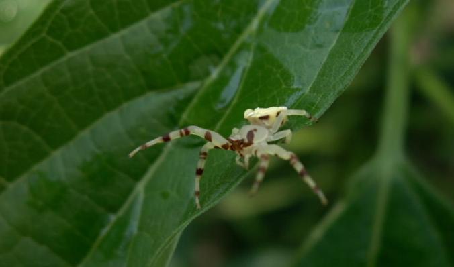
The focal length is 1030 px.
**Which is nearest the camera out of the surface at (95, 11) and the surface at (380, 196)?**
the surface at (95, 11)

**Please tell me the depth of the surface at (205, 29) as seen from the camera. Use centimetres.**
Somewhere near 9.1 centimetres.

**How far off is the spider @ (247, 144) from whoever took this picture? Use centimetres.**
Maybe 9.1 centimetres.

